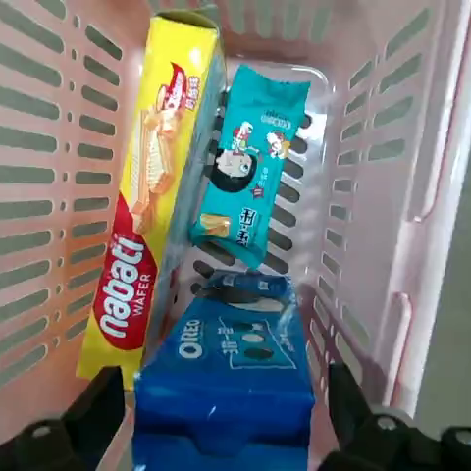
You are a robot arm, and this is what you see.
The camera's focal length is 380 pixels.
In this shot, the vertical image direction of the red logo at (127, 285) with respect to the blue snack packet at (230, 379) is up.
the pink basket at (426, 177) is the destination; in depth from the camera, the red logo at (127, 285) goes closer
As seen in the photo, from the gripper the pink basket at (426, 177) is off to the right.
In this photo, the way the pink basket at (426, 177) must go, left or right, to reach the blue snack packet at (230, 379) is left.
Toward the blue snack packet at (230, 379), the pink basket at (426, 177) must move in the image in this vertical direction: down.
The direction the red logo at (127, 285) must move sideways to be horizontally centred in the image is right.
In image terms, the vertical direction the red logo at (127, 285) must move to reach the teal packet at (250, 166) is up.
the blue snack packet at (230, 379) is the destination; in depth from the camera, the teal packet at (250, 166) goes closer
